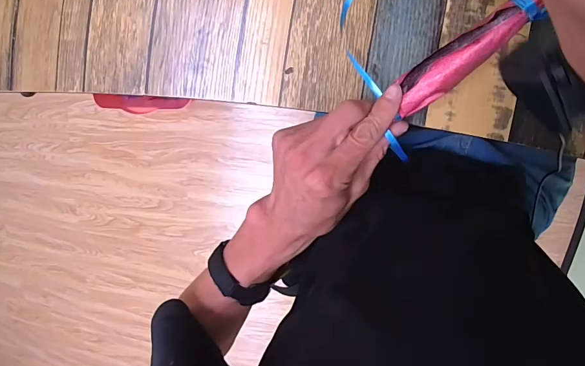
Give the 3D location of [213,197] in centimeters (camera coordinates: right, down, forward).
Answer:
(-23.9, 4.1, 118.1)

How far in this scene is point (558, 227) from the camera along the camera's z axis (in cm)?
105.5

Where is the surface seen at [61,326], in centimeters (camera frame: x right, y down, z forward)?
(-106.2, 59.5, 148.1)

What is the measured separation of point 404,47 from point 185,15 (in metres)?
0.191

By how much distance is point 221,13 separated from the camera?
318mm

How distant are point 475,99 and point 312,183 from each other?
16.1 cm

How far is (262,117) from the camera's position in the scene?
109.2 centimetres

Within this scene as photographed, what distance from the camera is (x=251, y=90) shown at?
33.2 centimetres

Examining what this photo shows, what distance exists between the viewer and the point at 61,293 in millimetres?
1401

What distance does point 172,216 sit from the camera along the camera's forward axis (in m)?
1.227

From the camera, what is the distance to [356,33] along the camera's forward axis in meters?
0.308

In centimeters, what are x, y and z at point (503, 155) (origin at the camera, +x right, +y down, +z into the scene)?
(28.5, -4.0, 49.0)

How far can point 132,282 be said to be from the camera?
4.446 feet

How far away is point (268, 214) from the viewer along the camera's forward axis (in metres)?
0.330
